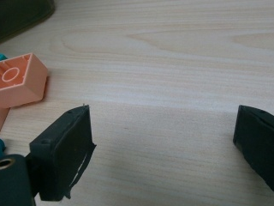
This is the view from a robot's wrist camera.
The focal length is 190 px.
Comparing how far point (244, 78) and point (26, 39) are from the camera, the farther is point (26, 39).
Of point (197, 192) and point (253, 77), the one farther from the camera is point (253, 77).
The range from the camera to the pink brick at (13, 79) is 13.4 centimeters.
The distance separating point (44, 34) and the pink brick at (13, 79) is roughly 8.7 centimeters.
